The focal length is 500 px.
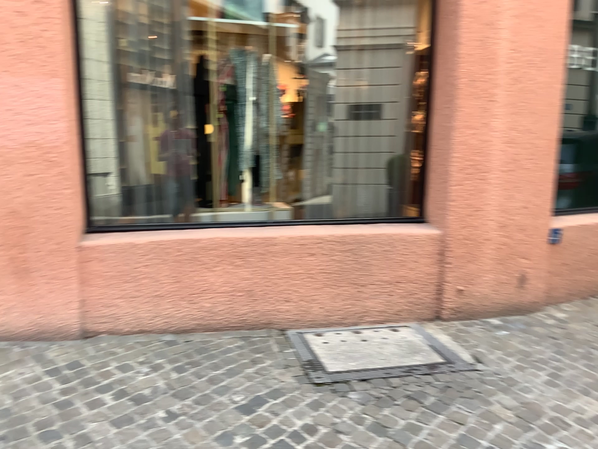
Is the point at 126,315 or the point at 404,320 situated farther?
the point at 404,320

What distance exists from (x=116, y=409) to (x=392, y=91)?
2.79m

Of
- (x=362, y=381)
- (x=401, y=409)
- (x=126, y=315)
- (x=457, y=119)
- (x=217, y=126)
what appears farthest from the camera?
(x=217, y=126)

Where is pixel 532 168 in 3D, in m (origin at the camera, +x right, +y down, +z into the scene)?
(1.68, -0.40, 3.49)

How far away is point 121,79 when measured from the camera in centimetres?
324

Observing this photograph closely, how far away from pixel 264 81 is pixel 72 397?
8.08 feet

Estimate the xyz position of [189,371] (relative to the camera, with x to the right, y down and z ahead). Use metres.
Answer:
(-0.56, 0.78, 2.63)

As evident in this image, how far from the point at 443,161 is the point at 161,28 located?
2085 millimetres

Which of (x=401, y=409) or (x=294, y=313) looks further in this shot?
(x=294, y=313)

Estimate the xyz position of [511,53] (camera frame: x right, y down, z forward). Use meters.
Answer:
(1.45, -1.14, 3.31)

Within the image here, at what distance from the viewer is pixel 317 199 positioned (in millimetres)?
3689

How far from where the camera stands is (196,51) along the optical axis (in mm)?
3463

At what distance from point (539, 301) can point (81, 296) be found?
327cm

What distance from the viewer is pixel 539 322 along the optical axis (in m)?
3.53

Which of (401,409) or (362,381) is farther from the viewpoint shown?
(362,381)

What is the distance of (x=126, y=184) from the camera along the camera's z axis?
338 centimetres

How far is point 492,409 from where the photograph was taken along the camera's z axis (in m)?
2.42

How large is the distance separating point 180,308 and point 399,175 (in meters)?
1.91

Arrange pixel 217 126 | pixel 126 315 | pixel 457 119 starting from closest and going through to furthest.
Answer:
1. pixel 126 315
2. pixel 457 119
3. pixel 217 126

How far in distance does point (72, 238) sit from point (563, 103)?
337cm

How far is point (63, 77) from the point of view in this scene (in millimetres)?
2725

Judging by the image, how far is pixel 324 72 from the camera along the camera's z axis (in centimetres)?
356

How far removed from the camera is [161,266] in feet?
10.1
